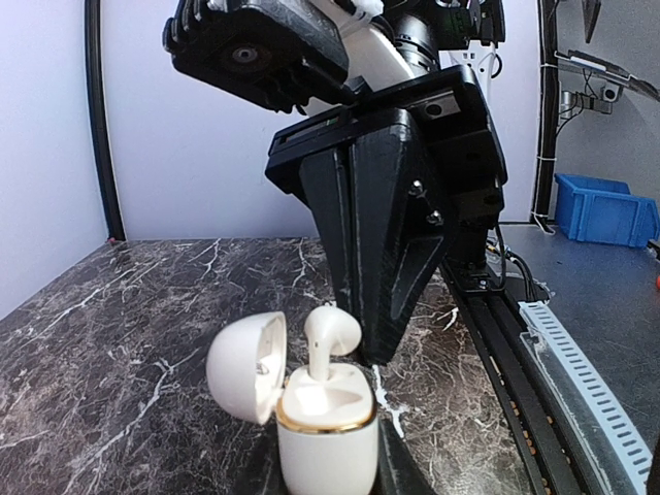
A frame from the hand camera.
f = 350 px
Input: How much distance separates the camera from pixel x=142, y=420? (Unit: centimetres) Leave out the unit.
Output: 27.1
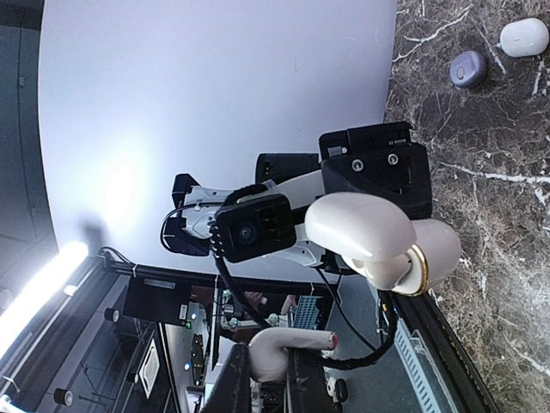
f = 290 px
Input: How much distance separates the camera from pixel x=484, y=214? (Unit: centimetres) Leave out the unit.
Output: 28.5
